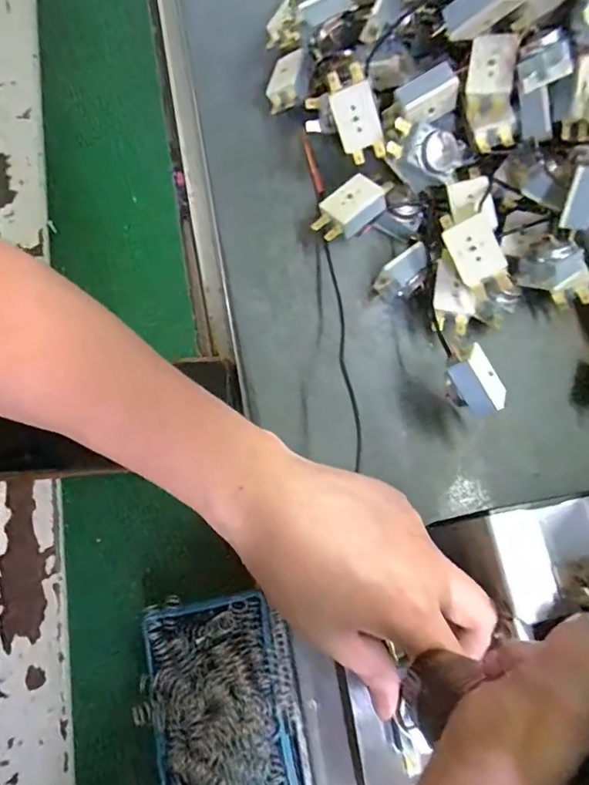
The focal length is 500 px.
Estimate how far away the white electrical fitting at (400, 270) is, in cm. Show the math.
Edge pixels: (372, 290), (426, 250)
True size: about 4.7 cm
Size in pixels = sqrt((426 - 372)^2 + (290 - 250)^2) = 67 px
Depth = focal length * true size / size in pixels = 500 * 4.7 / 67 = 35.1 cm
